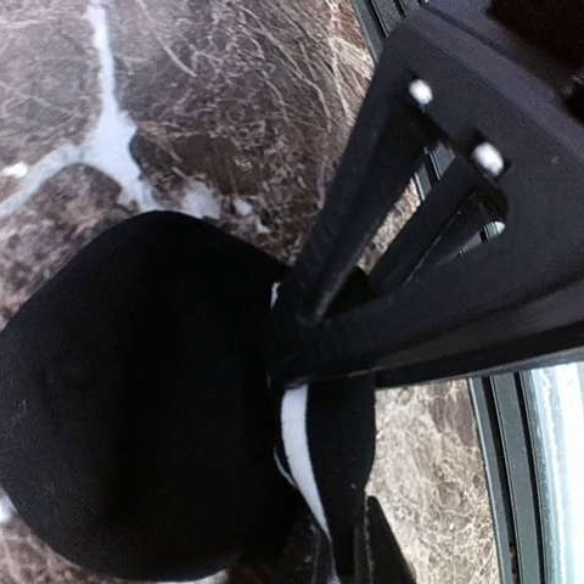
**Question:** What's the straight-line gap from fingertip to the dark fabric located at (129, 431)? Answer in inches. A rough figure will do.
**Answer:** It's 2 inches.

